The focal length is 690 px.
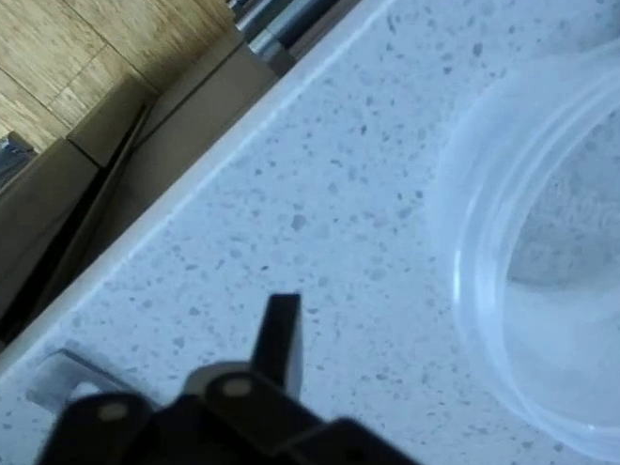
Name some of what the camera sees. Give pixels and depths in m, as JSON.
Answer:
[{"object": "speckled desk", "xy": [329, 216], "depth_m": 0.225}]

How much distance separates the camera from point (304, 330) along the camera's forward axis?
0.779 ft

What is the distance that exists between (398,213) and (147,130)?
22.75 inches

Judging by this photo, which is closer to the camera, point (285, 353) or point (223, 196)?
point (285, 353)

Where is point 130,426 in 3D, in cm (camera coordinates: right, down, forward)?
(-2.7, 2.9, 10.5)

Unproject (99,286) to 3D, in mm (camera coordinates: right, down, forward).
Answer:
(-67, 17, 223)

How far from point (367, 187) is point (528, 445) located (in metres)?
0.130

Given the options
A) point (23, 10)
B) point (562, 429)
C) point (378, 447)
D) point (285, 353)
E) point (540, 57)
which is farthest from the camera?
point (23, 10)

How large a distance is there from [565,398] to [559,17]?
5.68 inches

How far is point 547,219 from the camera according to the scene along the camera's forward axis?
0.236 m

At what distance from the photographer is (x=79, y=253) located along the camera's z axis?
17.95 inches

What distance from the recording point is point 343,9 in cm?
25.9

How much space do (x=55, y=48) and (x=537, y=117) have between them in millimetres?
1023

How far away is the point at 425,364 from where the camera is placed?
0.249 m

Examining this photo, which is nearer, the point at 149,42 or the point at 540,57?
the point at 540,57

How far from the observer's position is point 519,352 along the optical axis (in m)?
0.253

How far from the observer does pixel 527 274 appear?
24.2cm

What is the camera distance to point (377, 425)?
255 mm
